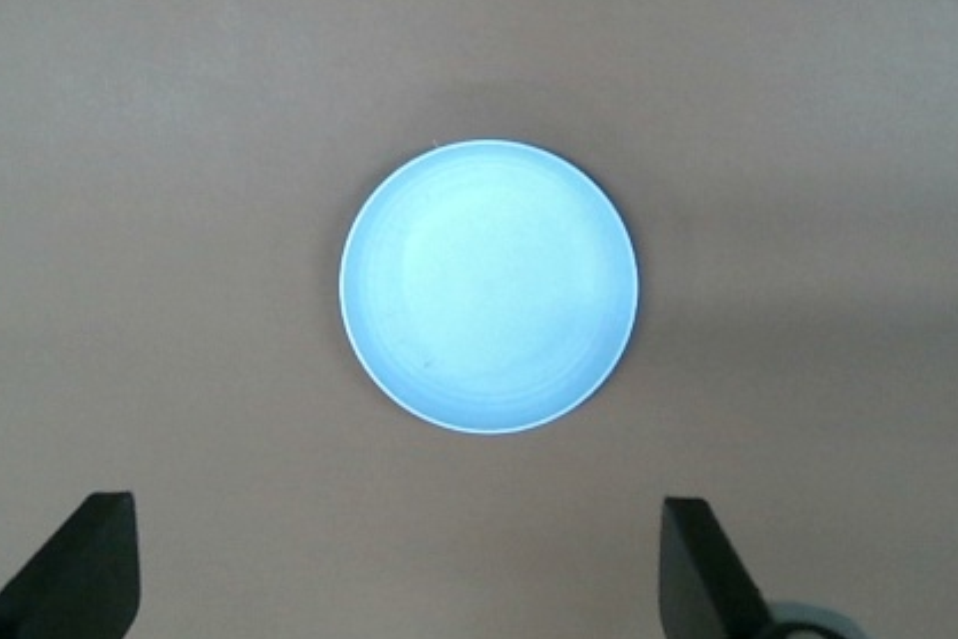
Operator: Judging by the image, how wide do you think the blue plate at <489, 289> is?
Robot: I'd say 0.198 m.
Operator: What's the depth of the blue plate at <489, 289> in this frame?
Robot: Somewhere near 0.610 m.
